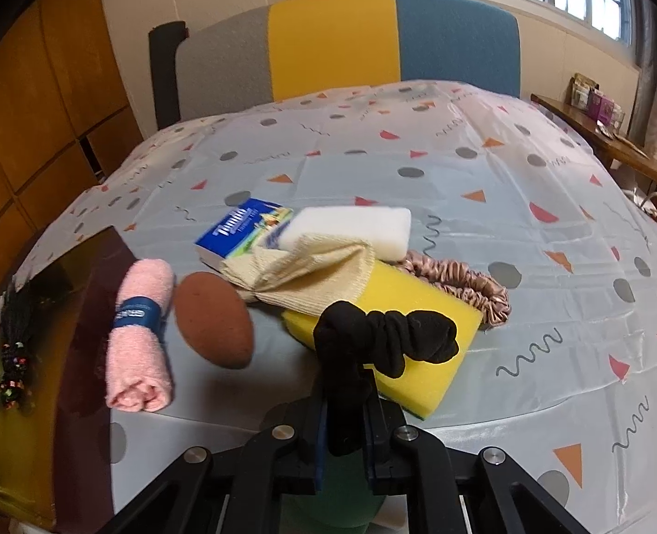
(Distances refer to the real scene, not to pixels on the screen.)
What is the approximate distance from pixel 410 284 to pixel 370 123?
39.5 cm

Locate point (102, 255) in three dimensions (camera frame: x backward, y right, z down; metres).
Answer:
(-0.196, -0.202, -0.018)

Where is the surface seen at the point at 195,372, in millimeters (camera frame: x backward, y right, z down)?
(-170, -91, 69)

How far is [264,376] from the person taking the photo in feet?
0.541

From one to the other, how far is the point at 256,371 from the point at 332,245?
0.094 meters

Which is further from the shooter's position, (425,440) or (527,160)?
(527,160)

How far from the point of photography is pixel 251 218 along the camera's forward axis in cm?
23.6

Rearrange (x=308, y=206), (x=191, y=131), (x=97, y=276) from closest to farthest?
(x=97, y=276) → (x=308, y=206) → (x=191, y=131)

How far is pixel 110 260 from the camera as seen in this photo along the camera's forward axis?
208mm

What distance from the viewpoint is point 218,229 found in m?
0.231

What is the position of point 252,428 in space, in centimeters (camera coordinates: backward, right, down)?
(-14.1, -4.5, 9.1)

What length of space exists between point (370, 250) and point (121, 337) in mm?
168

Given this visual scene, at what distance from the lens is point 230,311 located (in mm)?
160

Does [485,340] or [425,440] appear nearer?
[425,440]

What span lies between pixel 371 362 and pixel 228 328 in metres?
0.094

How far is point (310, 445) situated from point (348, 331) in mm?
40

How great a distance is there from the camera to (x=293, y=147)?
421 millimetres

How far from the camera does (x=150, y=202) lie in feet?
1.185

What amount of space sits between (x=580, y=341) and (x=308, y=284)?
207 millimetres

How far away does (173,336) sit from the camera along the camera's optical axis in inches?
7.55

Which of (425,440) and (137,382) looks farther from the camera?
(137,382)

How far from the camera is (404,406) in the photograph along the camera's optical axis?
5.26 inches

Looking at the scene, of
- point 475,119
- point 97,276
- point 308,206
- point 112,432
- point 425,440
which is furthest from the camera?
point 475,119
